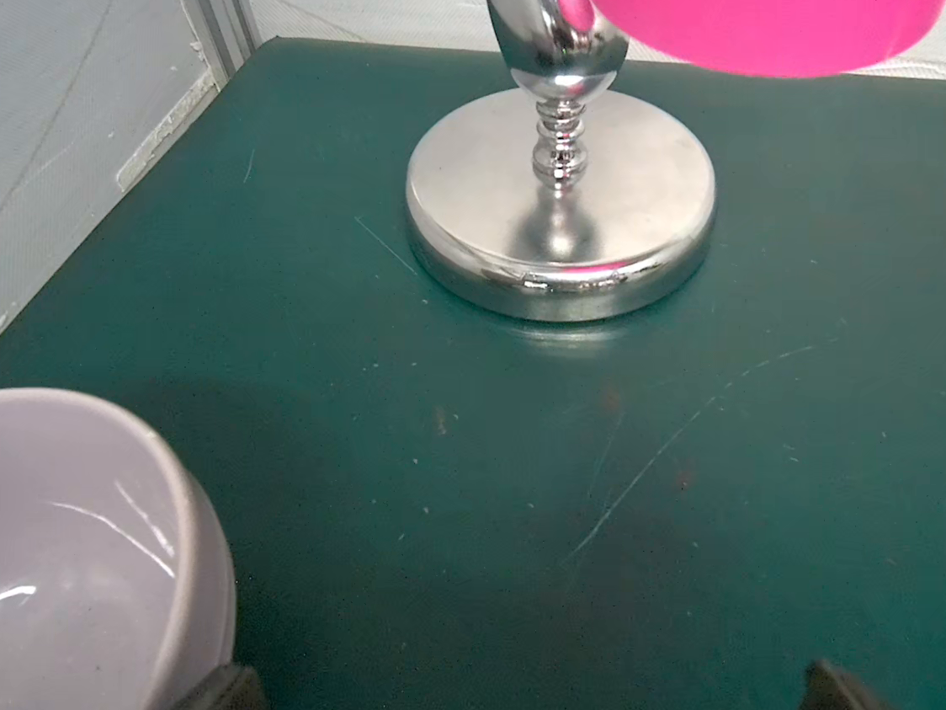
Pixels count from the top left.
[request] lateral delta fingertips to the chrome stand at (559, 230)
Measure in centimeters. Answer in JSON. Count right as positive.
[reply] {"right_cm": 1.2}
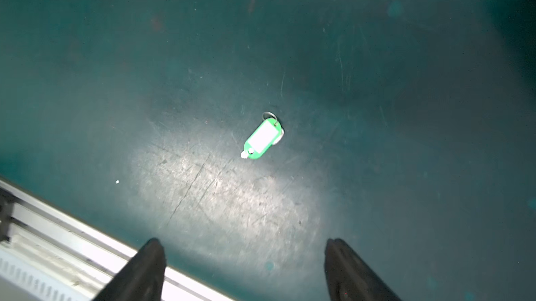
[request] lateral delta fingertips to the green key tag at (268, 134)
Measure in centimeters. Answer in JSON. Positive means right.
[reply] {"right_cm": 2.7}
